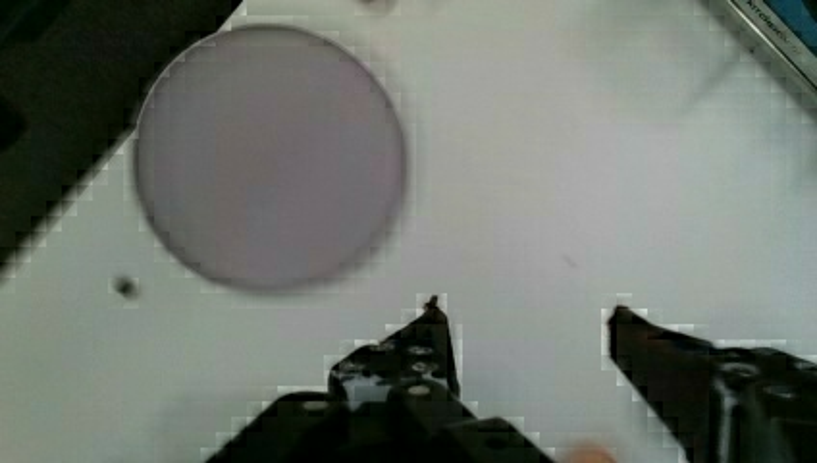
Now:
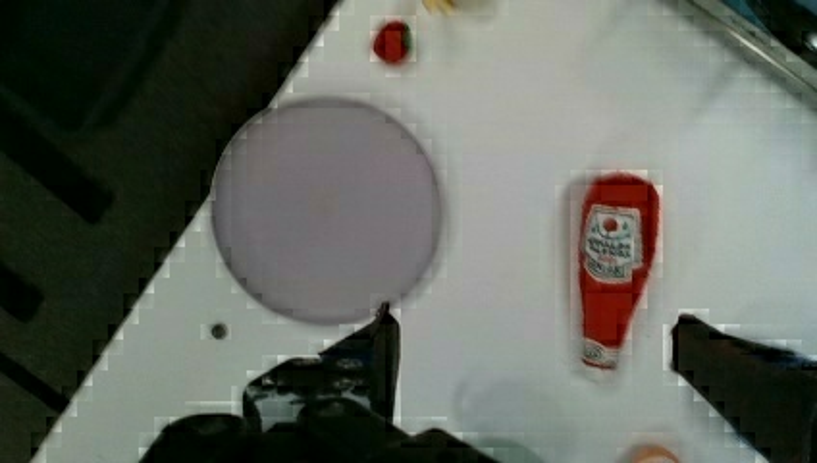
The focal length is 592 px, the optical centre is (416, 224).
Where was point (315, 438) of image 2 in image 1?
on the gripper
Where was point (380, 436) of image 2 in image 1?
on the gripper
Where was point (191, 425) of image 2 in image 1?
on the gripper
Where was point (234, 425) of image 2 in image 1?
on the gripper
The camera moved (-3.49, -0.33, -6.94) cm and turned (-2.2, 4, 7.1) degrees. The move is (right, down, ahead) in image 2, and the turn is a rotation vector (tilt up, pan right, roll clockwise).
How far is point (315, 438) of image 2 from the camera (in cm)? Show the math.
Match in image 1: it moves with the camera, so can't triangulate
Depth ≈ 9.4 cm
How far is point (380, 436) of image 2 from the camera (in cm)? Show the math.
Match in image 1: it moves with the camera, so can't triangulate
Depth ≈ 9.3 cm
